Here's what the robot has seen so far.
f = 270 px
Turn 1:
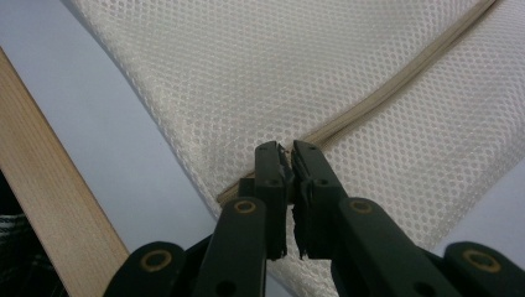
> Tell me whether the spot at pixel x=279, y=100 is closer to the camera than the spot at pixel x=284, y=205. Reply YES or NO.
NO.
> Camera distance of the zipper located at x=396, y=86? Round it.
13 centimeters.
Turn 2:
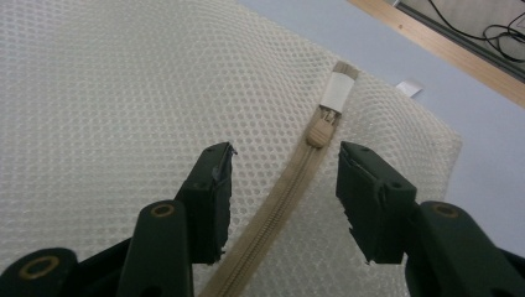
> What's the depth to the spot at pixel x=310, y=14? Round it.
18 centimeters.
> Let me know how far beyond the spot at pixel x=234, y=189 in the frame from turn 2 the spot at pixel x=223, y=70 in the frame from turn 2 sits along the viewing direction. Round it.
4 centimeters.
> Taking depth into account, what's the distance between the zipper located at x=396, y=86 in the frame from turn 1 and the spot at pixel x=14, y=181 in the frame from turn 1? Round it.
19 centimeters.
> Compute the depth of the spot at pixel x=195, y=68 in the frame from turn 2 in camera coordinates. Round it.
14 centimeters.
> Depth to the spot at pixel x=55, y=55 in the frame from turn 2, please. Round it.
13 centimeters.
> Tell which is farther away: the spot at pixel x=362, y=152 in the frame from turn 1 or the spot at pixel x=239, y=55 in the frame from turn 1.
The spot at pixel x=239, y=55 in the frame from turn 1.
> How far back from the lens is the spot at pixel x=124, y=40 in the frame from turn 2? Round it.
14 centimeters.
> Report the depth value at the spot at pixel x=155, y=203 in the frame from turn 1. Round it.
12 centimeters.
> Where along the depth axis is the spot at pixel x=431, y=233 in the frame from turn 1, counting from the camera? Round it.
10 centimeters.
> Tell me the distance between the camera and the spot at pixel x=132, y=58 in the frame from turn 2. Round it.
13 centimeters.
